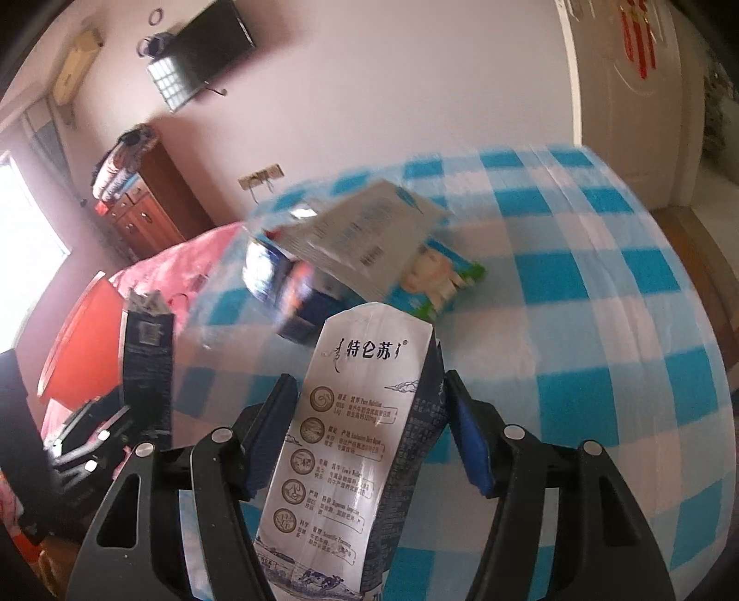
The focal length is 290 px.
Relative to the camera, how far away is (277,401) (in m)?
0.090

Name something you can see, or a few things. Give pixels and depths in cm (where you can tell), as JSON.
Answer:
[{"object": "blue-green wipes pack", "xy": [444, 273], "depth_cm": 20.5}, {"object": "silver-white wrapper", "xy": [360, 241], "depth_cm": 20.5}, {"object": "orange bin", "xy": [79, 352]}]

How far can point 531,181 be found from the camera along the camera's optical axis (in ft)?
0.923

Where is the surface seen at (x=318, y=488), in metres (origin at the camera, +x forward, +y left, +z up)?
(0.080, 0.018, -0.061)

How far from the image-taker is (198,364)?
0.270 m

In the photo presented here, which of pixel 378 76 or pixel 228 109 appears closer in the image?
pixel 378 76

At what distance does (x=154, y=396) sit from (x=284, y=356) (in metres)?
0.123

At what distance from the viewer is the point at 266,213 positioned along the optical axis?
441 mm

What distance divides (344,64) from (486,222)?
1.255 metres

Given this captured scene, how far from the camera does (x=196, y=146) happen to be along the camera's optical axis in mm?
1379

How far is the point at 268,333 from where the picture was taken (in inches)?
10.38

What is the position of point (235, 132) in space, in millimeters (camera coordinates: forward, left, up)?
(1297, 799, 1017)

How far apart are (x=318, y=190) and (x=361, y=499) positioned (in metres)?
0.439

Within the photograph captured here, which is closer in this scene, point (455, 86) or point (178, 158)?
point (455, 86)

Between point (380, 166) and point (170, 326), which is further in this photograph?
point (380, 166)

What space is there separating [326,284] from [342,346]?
0.097 meters

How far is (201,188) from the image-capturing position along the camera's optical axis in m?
1.666

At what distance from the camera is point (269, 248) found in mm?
275
